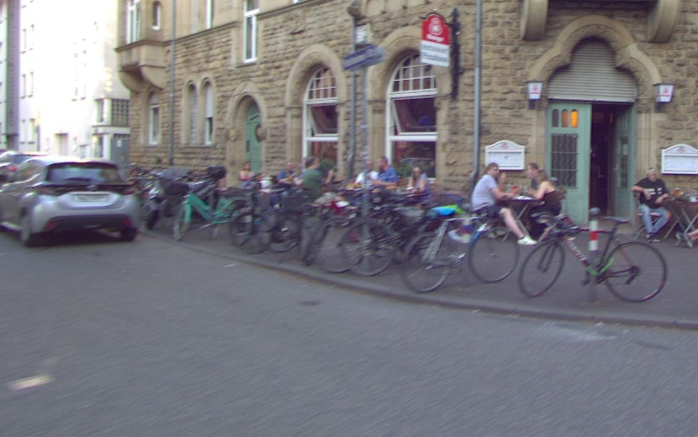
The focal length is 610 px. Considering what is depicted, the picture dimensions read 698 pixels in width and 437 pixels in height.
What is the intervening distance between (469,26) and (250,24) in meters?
9.67

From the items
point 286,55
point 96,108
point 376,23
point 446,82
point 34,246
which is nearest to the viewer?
point 34,246

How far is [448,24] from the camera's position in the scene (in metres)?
11.6

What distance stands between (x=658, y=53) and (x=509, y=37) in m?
2.92

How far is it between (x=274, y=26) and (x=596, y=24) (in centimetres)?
938

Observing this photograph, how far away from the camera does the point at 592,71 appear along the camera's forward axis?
11.5m

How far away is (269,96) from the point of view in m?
17.6

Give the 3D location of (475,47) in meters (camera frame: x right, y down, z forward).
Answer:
(2.53, -3.28, 11.75)

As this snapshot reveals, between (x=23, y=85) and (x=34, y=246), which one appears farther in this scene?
(x=23, y=85)

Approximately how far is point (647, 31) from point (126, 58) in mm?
19697

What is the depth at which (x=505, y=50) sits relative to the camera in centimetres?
1146

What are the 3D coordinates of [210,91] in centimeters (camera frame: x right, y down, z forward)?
(-462, -416, 2105)

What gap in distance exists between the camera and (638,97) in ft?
37.1

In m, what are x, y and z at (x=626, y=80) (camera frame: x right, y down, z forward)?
(5.52, -2.62, 11.39)

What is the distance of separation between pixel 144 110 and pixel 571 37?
18899mm

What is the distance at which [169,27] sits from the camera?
22.8 metres

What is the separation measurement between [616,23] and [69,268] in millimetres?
10042

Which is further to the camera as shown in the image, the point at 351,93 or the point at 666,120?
the point at 351,93

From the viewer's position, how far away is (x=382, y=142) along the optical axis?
14117 mm

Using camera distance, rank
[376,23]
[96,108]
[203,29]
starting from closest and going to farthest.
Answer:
[376,23], [203,29], [96,108]

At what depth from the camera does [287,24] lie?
1678cm

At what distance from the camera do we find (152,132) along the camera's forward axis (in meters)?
25.6
